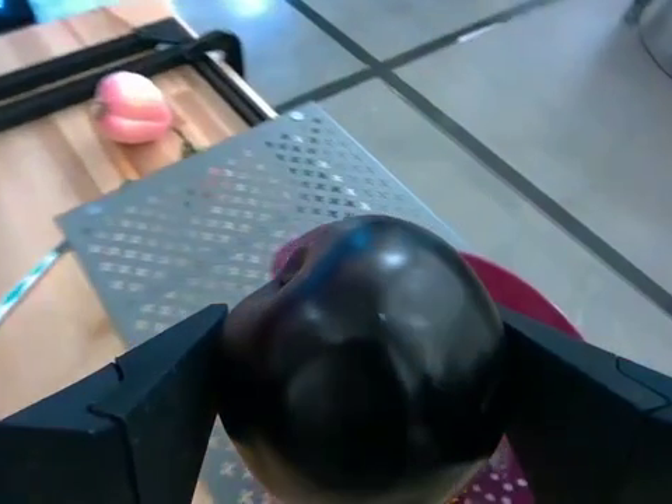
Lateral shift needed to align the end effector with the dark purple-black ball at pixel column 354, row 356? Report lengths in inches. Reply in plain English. Looks like 0.2 inches to the left.
